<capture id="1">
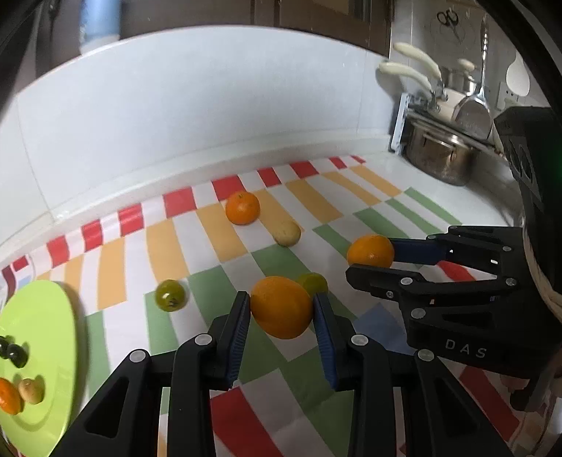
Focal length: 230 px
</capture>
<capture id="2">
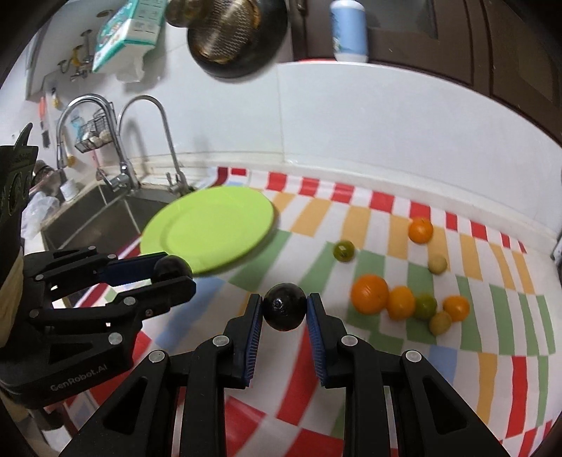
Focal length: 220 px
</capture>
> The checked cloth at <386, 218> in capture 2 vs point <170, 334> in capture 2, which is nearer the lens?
point <170, 334> in capture 2
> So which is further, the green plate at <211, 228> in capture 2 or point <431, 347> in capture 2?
green plate at <211, 228> in capture 2
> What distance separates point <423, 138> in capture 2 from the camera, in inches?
11.0
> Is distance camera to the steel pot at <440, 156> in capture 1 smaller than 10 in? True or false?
False
